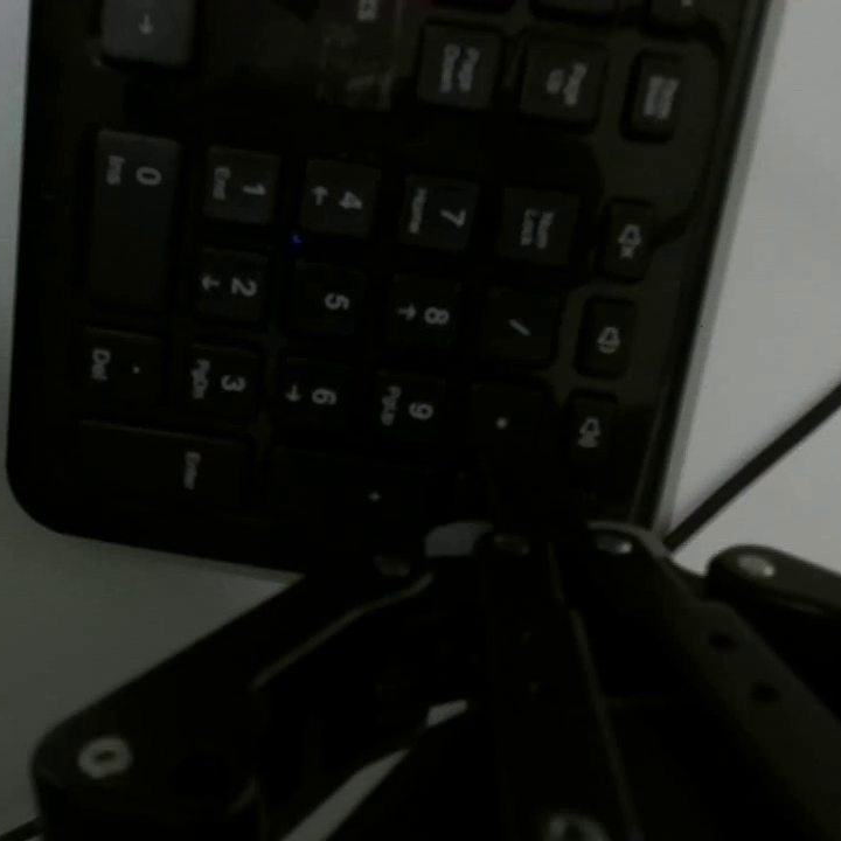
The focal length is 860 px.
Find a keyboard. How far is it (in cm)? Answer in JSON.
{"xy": [373, 196], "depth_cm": 16.2}
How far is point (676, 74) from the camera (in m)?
0.157
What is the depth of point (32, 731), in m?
0.206
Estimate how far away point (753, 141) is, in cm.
18.1
